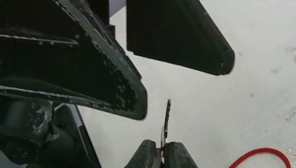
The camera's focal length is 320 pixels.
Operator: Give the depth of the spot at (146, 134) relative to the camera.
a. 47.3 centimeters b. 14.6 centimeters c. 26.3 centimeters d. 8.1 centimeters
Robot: a
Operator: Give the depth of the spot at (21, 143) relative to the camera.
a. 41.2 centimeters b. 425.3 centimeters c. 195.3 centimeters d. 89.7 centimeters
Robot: a
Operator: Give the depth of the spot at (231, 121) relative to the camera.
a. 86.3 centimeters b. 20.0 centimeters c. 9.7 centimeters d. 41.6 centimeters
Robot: d
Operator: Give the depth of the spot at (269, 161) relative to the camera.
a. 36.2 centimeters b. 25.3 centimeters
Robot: a
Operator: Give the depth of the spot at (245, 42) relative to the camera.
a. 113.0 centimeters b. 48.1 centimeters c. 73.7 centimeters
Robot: b
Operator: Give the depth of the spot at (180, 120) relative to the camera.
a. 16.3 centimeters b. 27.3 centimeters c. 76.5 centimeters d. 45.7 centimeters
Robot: d
